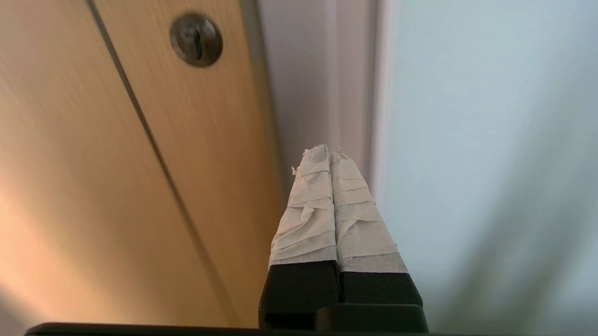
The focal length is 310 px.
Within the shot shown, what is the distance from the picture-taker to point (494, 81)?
40.8 cm

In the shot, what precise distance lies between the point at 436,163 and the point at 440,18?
0.215 metres

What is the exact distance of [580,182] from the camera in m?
0.477

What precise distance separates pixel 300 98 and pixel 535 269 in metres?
0.564

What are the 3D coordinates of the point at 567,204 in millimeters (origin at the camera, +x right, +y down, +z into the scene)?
(429, 58, 504)

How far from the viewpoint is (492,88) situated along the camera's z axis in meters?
0.413

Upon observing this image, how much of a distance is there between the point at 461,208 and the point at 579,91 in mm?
231

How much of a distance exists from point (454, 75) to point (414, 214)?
0.838 feet

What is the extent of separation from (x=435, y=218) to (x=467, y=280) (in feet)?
0.666

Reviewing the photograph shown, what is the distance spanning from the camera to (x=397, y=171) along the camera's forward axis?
515 millimetres

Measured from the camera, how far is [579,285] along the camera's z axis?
0.610 m

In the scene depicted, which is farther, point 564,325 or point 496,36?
point 564,325

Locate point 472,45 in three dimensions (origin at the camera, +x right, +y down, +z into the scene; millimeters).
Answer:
(211, -149, 386)

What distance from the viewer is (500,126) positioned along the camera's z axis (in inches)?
17.42

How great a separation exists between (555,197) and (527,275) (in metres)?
0.206

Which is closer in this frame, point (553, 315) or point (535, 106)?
point (535, 106)

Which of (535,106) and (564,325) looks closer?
(535,106)

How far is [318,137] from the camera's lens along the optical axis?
47.3 centimetres

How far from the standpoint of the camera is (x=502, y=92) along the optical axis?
41.4 cm

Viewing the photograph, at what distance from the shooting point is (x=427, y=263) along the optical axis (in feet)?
2.100

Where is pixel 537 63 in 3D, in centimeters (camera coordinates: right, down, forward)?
(29.2, -12.7, 38.7)
